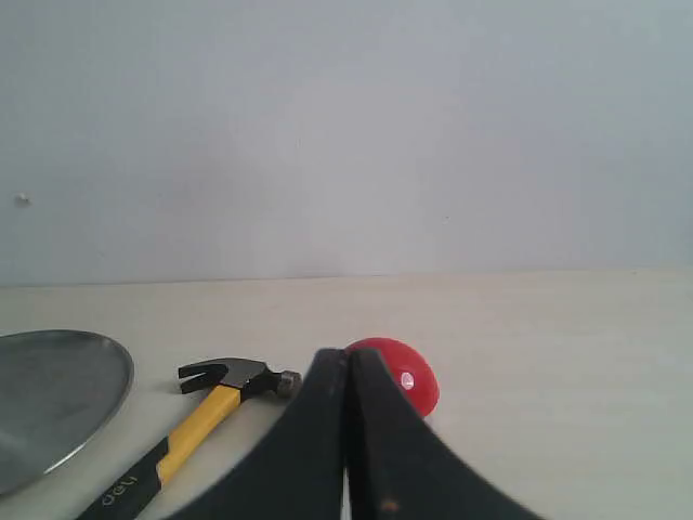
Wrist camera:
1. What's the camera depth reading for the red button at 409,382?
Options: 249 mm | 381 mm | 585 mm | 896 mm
381 mm
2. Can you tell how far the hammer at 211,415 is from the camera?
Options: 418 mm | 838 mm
418 mm
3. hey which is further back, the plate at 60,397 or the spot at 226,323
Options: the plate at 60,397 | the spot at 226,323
the spot at 226,323
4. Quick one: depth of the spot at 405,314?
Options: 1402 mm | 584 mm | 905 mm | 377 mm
584 mm
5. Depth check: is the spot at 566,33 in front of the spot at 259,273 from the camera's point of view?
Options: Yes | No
Yes
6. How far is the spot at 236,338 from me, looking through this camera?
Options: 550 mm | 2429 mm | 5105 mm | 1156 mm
550 mm
